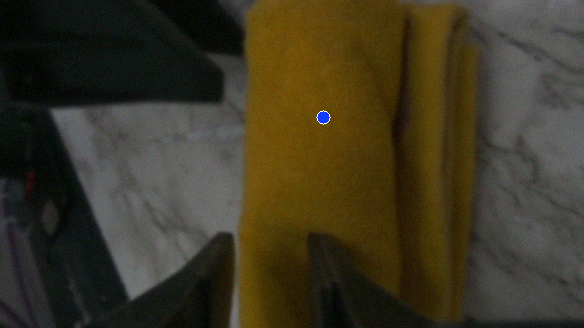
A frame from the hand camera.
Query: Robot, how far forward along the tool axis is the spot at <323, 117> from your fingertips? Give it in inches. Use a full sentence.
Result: The approach depth from the fingertips to the spot at <323, 117> is about 0.8 in.
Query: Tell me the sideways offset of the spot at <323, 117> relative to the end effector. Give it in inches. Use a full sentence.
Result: With respect to the gripper tips, the lateral displacement of the spot at <323, 117> is 0.6 in right.
